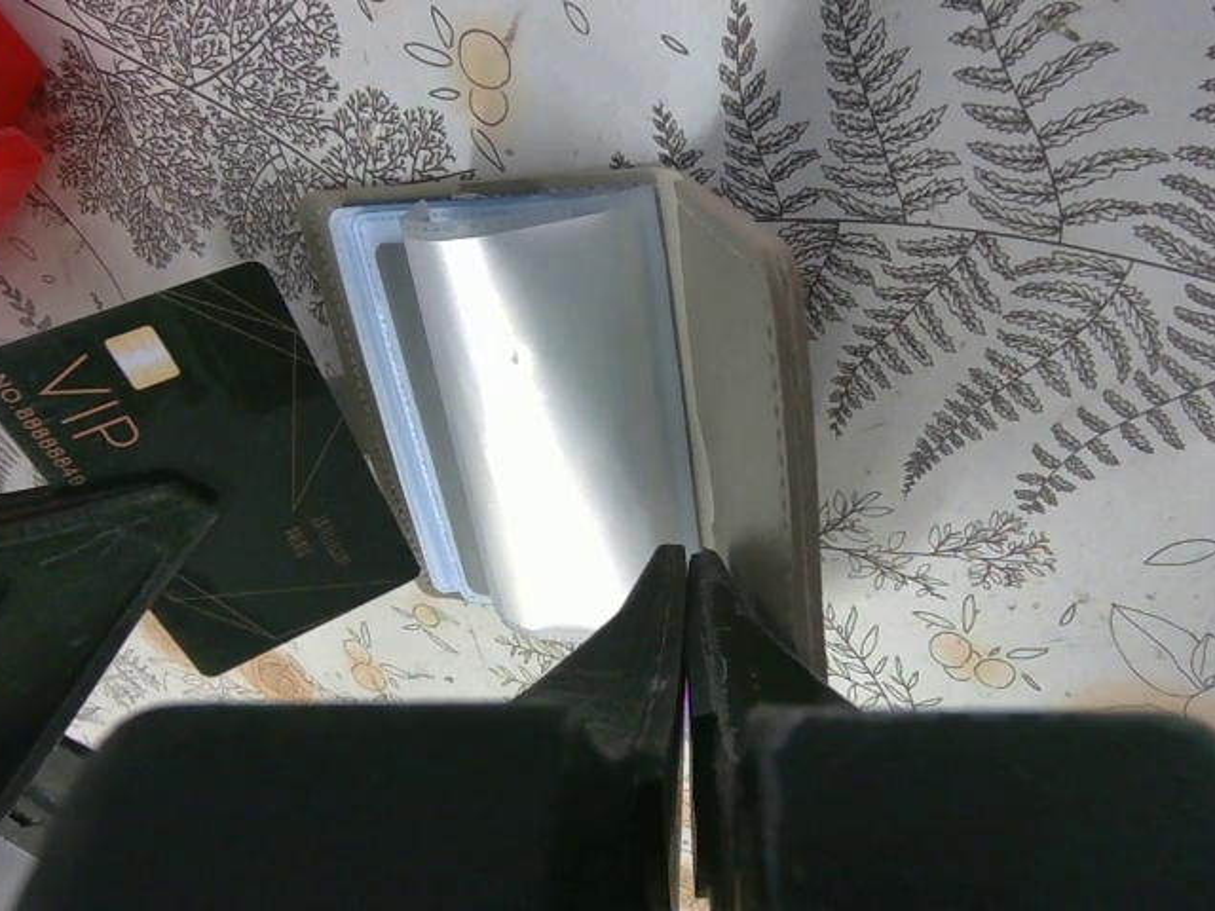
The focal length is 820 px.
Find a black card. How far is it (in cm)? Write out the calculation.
Location: (242, 456)
Edges: (109, 310), (282, 644)
Apparent size = √((282 - 109)² + (644 - 310)²) = 376 px
Physical size ≈ 8.2 cm
Distance = focal length × physical size / apparent size = 820 × 8.2 / 376 = 17.9 cm
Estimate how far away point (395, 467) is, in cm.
19.3
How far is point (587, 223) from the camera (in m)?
0.14
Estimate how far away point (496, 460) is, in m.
0.16
